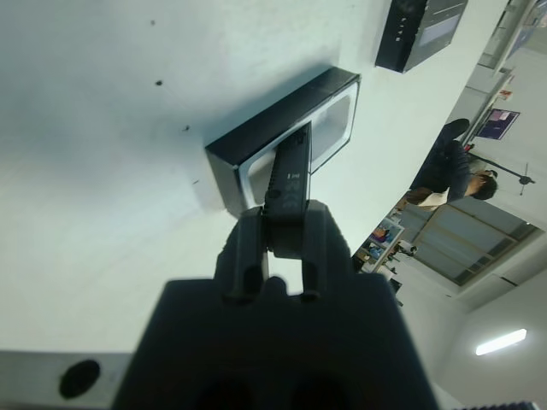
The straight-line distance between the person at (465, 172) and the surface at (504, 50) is 109 centimetres.
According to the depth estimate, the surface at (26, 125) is 7 centimetres from the camera.
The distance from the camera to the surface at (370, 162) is 35 centimetres.
